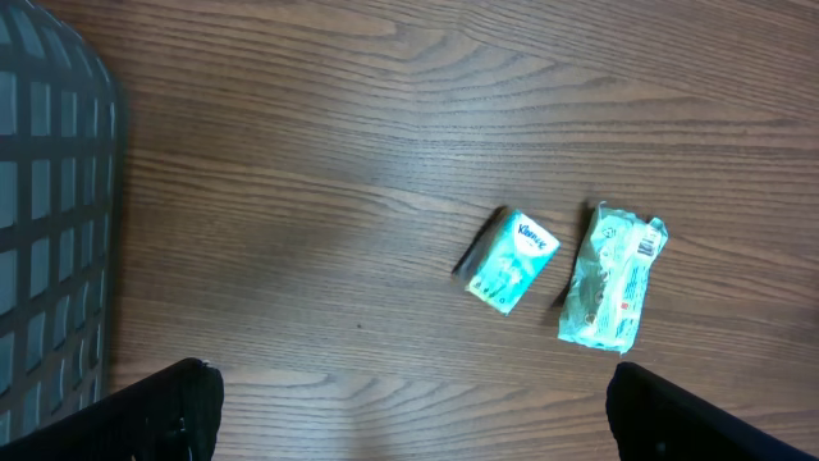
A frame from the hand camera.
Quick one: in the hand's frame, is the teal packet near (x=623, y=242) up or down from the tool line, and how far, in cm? down by 8.7
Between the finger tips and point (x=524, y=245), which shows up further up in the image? point (x=524, y=245)
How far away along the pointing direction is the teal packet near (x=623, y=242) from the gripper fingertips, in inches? 9.2
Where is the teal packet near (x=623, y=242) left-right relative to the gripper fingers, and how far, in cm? right by 17.6
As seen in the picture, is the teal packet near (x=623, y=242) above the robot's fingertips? yes
